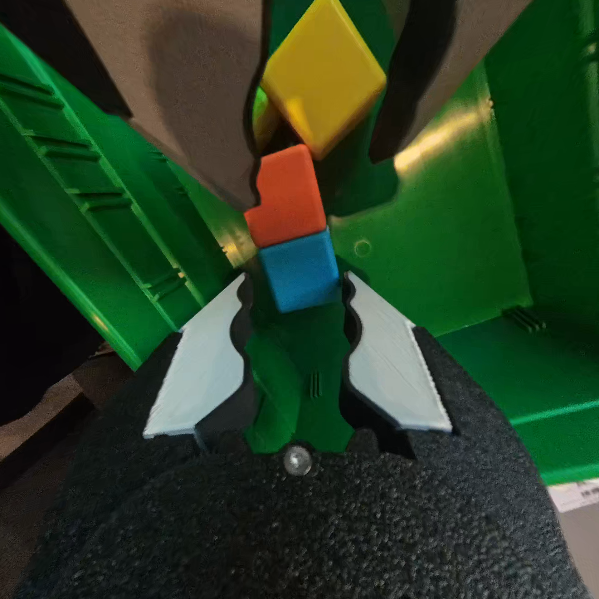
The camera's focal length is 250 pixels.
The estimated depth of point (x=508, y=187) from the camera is 15.0cm.
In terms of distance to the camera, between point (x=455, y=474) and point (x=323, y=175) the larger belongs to point (x=323, y=175).
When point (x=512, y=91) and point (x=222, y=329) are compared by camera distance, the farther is point (x=512, y=91).
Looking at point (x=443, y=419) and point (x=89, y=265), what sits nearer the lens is point (x=443, y=419).
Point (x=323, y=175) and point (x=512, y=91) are 9.9cm apart.
